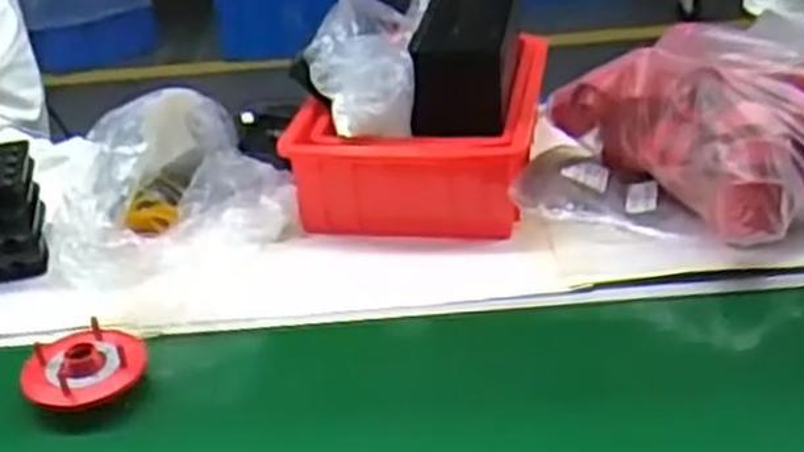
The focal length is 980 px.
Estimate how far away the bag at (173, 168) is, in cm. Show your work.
Opposite edges: (52, 217), (294, 217)
Physical size ≈ 19.6 cm
Size in the image = 294 − 52 = 242 px
Depth = focal length × physical size ÷ size in the image = 980 × 19.6 ÷ 242 = 79.4 cm
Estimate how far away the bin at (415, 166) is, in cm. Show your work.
Opposite edges: (280, 136), (533, 136)
Physical size ≈ 23.8 cm
Size in the image = 533 − 280 = 253 px
Depth = focal length × physical size ÷ size in the image = 980 × 23.8 ÷ 253 = 92.2 cm
